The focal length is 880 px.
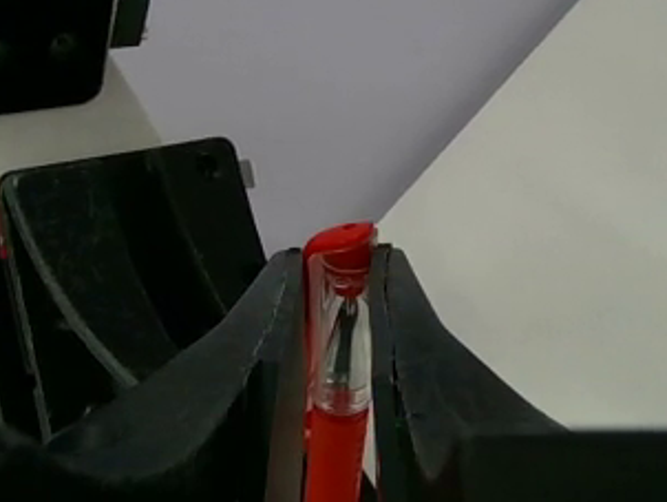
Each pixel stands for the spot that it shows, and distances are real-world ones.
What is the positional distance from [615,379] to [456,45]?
36.8 centimetres

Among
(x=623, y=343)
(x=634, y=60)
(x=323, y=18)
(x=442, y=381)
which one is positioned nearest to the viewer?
(x=442, y=381)

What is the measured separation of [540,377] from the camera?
1.588 feet

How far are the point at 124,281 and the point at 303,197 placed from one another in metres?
0.550

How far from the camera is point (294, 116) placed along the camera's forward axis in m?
0.722

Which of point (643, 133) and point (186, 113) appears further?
point (186, 113)

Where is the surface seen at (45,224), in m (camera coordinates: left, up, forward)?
(0.068, 0.007, 0.209)

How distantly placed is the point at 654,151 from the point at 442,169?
0.208m

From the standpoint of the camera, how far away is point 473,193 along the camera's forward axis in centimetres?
64.2

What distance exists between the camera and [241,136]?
2.360 ft

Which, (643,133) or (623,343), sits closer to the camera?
(623,343)

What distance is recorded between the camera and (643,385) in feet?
1.403

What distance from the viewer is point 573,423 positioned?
1.465ft

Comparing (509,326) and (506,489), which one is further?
(509,326)

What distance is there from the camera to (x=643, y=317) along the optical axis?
0.452m

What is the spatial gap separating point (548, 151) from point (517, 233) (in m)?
0.069

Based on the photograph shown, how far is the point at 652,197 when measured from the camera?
49.8 centimetres

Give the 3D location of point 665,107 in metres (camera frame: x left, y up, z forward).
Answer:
(-0.210, 0.090, 0.535)

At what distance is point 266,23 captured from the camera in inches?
26.88

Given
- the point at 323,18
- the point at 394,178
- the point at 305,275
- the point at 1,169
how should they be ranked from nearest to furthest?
the point at 305,275
the point at 1,169
the point at 323,18
the point at 394,178

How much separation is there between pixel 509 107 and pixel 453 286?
0.172 meters

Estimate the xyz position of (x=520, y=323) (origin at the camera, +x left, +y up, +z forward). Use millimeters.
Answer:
(-111, -42, 521)
